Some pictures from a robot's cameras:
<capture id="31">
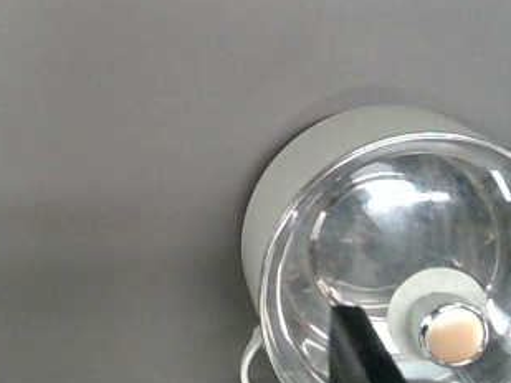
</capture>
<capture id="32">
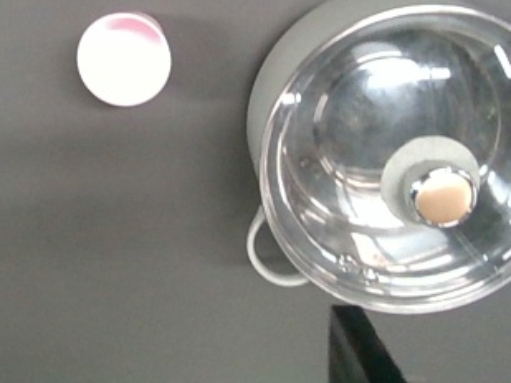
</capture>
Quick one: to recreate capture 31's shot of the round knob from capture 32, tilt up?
yes
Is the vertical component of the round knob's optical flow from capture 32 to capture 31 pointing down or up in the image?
down
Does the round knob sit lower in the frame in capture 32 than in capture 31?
no
